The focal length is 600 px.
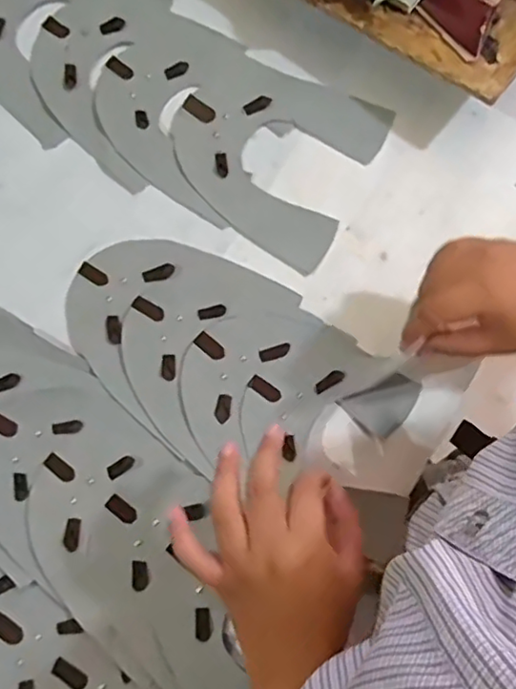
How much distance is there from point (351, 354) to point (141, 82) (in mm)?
292

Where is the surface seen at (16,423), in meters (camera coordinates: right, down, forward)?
(-0.180, 0.061, 0.490)

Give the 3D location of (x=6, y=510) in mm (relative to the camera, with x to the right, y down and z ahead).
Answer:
(-184, 124, 479)

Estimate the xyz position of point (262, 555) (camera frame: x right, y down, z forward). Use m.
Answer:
(0.004, 0.113, 0.325)

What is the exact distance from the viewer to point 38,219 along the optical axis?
528mm

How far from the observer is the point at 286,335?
477mm

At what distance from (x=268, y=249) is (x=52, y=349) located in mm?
187

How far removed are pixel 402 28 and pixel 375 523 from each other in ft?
1.235

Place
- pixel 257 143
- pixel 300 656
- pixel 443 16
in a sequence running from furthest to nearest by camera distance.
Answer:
1. pixel 257 143
2. pixel 443 16
3. pixel 300 656

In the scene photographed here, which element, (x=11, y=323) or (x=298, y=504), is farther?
(x=11, y=323)

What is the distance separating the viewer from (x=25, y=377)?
49.9 cm

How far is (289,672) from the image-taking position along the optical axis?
0.313 meters

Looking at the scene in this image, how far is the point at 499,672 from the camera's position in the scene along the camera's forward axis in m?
0.163

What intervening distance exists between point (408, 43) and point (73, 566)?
46.3 centimetres

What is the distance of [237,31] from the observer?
53.1cm

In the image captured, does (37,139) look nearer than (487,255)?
No

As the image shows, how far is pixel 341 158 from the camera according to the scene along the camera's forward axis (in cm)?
49.9

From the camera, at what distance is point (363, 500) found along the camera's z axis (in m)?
0.443

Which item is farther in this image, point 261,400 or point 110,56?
point 110,56

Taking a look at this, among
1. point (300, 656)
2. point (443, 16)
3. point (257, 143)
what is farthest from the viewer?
point (257, 143)

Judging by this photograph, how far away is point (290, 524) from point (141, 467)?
0.585ft

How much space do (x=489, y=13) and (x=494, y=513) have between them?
1.247 feet

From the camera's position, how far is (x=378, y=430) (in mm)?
453
